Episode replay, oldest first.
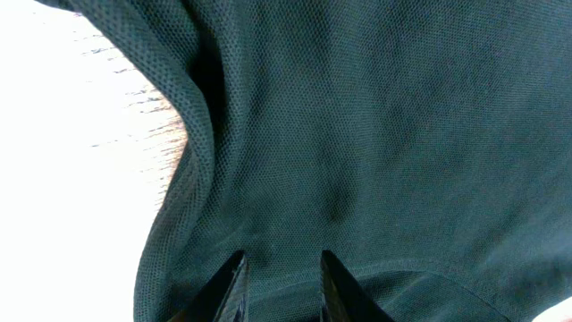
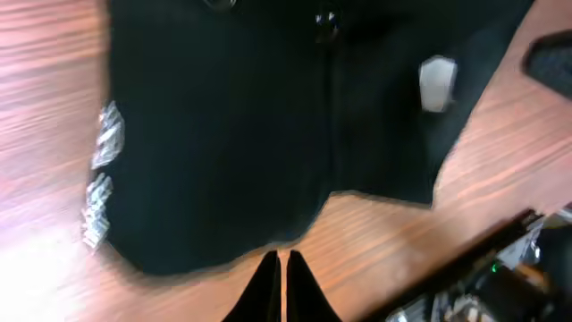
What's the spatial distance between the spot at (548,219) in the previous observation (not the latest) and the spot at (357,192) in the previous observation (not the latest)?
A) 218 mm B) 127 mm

B

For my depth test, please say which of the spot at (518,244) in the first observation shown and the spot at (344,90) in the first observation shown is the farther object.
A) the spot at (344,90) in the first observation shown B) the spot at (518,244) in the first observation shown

B

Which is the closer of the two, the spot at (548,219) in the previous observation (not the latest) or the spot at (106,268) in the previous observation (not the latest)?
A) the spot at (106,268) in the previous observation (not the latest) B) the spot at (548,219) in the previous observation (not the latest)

A

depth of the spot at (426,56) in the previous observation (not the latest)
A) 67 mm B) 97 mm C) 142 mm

B

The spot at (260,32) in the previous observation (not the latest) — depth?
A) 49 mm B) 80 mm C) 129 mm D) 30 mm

B

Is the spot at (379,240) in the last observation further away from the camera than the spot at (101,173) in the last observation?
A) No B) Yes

B

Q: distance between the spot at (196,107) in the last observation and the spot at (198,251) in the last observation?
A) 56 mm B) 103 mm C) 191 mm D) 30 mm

B

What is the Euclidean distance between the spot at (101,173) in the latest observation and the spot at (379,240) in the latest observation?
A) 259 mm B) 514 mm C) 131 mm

A

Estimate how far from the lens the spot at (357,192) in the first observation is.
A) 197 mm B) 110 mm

B

